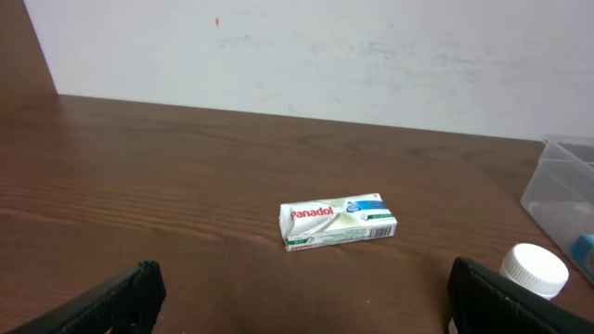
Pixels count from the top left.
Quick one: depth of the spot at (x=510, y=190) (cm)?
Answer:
44.2 centimeters
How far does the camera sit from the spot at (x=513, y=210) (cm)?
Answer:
40.3 centimeters
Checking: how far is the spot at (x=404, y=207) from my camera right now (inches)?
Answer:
15.5 inches
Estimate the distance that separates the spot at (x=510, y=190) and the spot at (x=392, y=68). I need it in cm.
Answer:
27.8 centimeters
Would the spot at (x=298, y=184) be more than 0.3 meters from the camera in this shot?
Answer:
Yes
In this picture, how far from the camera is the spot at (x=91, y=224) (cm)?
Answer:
33.0 centimeters
